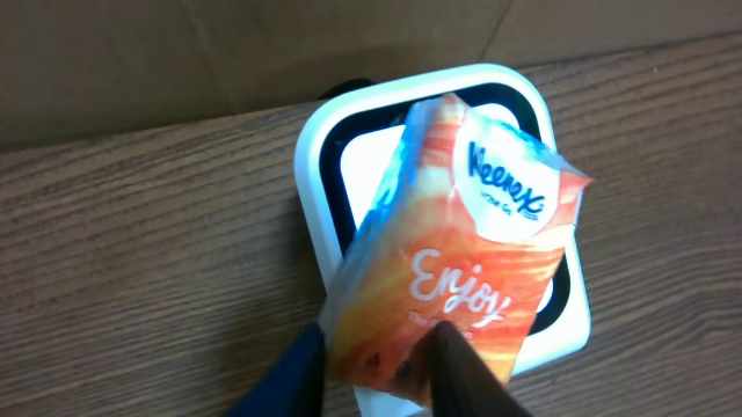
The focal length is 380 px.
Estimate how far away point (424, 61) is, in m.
0.209
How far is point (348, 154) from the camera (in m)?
0.115
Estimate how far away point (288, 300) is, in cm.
18.6
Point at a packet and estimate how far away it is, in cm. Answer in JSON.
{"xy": [455, 254], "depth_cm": 8.2}
